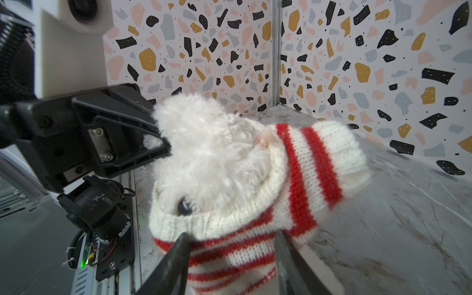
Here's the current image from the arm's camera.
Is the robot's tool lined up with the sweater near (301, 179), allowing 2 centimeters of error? nope
